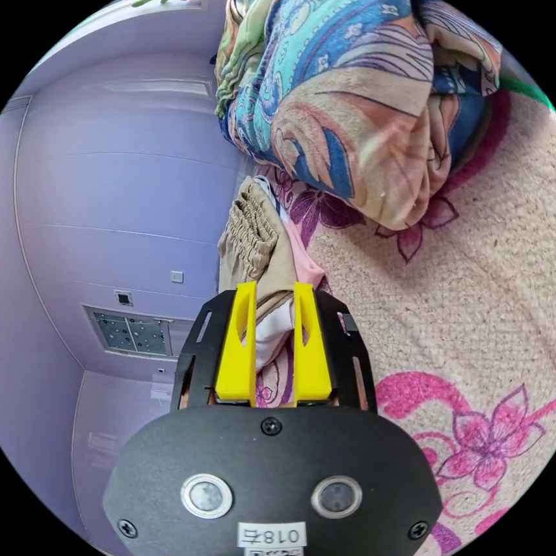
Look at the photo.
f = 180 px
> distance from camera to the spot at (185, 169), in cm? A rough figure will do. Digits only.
95
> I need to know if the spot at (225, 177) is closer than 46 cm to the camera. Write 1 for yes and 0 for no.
0
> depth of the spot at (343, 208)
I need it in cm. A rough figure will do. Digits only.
17
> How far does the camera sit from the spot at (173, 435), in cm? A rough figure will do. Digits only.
4
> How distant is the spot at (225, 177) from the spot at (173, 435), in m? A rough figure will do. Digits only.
1.26
